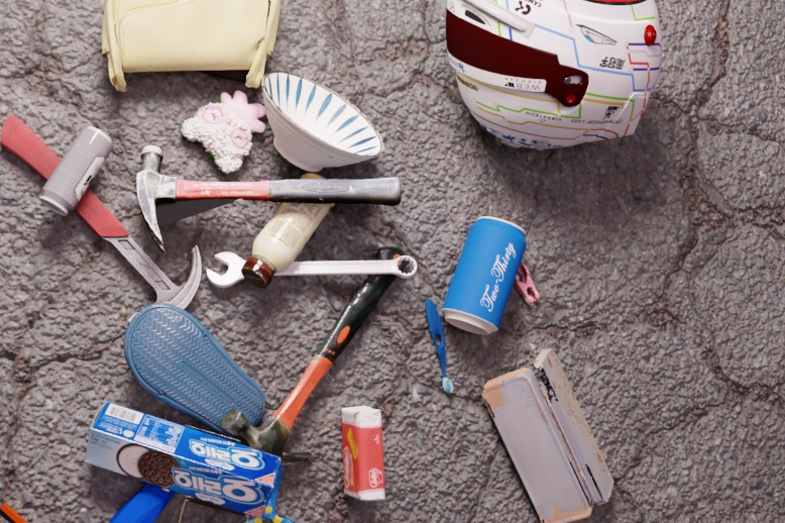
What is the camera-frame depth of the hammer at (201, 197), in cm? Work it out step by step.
Edge pixels: (140, 170), (398, 203)
Physical size across the view ~ 32.1 cm
Apparent size = sqrt((398 - 140)**2 + (203 - 170)**2) = 260 px
Focal length ~ 930 px
Distance from the camera = focal length * physical size / apparent size = 930 * 32.1 / 260 = 114.8 cm
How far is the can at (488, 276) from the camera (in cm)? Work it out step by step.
Edge pixels: (503, 220), (465, 331)
Physical size across the view ~ 15.7 cm
Apparent size = sqrt((503 - 465)**2 + (331 - 220)**2) = 117 px
Distance from the camera = focal length * physical size / apparent size = 930 * 15.7 / 117 = 124.8 cm
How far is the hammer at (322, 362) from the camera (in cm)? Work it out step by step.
Edge pixels: (398, 250), (230, 432)
Physical size across the view ~ 32.0 cm
Apparent size = sqrt((398 - 230)**2 + (432 - 250)**2) = 248 px
Distance from the camera = focal length * physical size / apparent size = 930 * 32.0 / 248 = 120.0 cm
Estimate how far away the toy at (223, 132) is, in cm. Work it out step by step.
Edge pixels: (262, 105), (213, 160)
Physical size across the view ~ 9.5 cm
Apparent size = sqrt((262 - 213)**2 + (160 - 105)**2) = 74 px
Distance from the camera = focal length * physical size / apparent size = 930 * 9.5 / 74 = 119.4 cm
